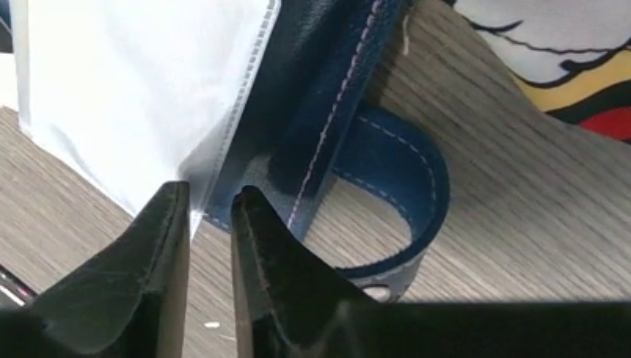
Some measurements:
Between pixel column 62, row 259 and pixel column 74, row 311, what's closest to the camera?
Pixel column 74, row 311

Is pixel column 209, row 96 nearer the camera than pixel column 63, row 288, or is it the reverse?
Pixel column 63, row 288

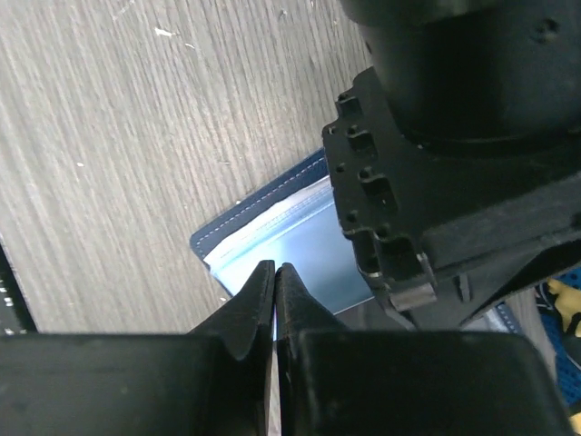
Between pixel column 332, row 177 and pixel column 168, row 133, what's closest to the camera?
Pixel column 332, row 177

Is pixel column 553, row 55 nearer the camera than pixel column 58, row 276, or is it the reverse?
Pixel column 553, row 55

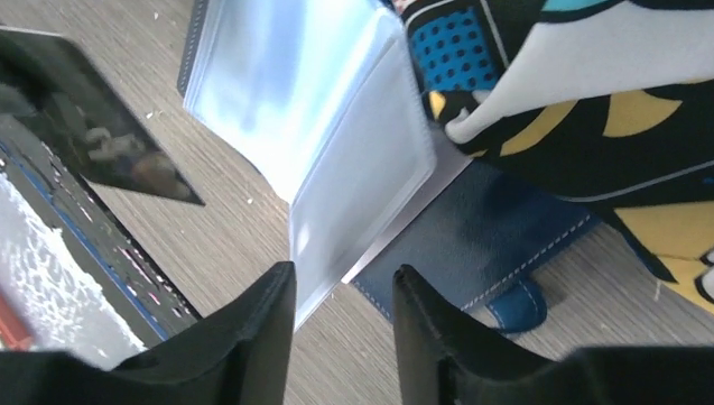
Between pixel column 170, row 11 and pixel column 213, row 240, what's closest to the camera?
Pixel column 170, row 11

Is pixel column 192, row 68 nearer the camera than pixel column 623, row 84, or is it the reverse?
Pixel column 623, row 84

